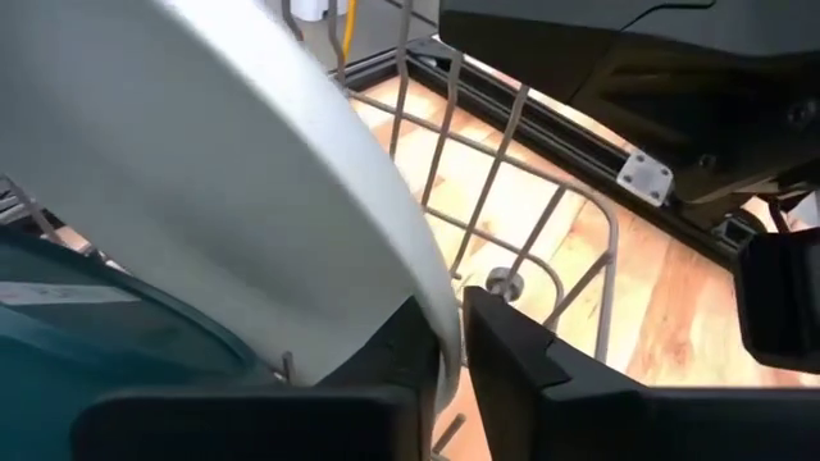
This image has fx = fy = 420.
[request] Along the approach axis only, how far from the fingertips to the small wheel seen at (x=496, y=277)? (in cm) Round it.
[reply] 18 centimeters forward.
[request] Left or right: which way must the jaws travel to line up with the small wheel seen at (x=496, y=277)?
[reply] Right, I think.
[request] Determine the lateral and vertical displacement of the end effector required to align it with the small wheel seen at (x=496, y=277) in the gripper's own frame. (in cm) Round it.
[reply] It's 5 centimeters right and 8 centimeters down in the gripper's frame.
